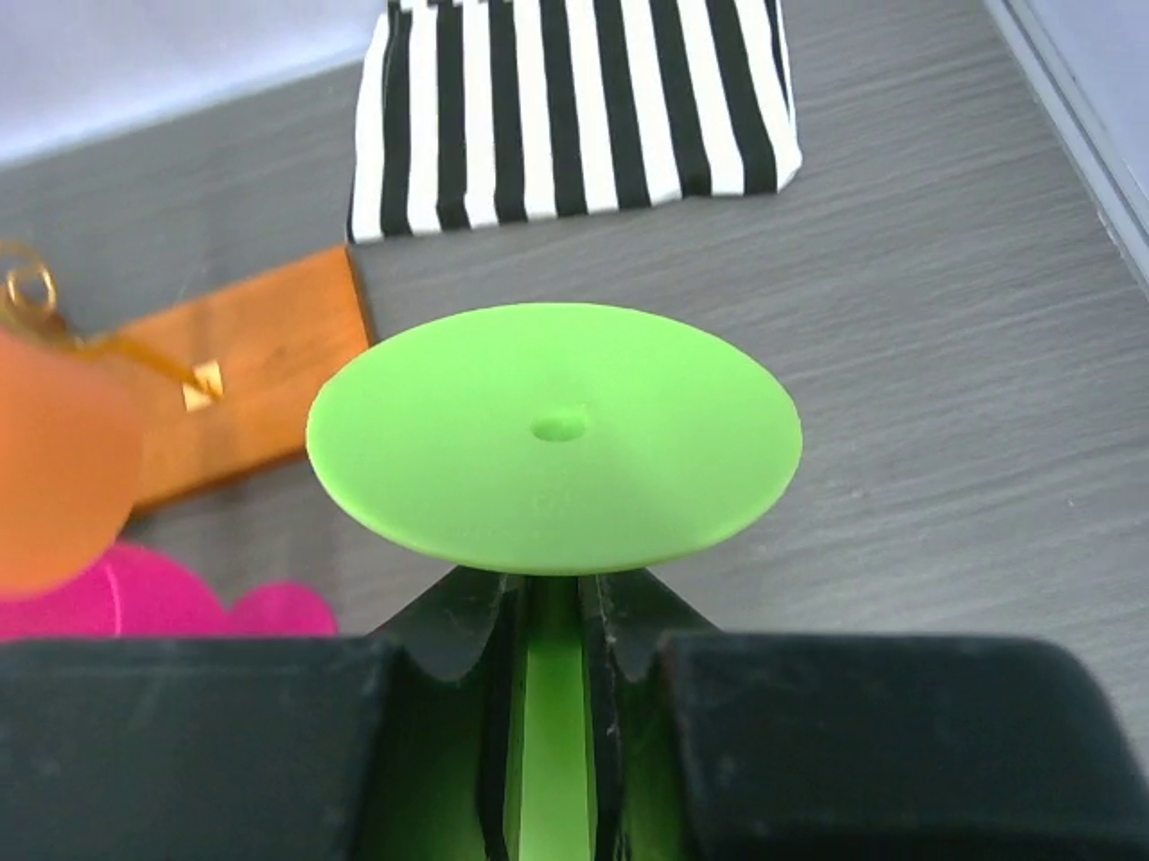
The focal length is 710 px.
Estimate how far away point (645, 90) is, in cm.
45.7
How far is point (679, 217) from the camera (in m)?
0.433
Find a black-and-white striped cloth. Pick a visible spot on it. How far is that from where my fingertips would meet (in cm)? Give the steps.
Where the fingertips would meet: at (554, 523), depth ≈ 14.9 cm
Black-and-white striped cloth: at (508, 112), depth ≈ 46.9 cm
Forward = object depth − fingertip depth = 46.9 − 14.9 = 32.0 cm
Right of the fingertips ≈ -3.5 cm
Down from the fingertips ≈ -23.6 cm
Distance = √(forward² + right² + down²) = √(32.0² + (-3.5)² + (-23.6)²) = 39.9 cm
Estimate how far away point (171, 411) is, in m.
0.418
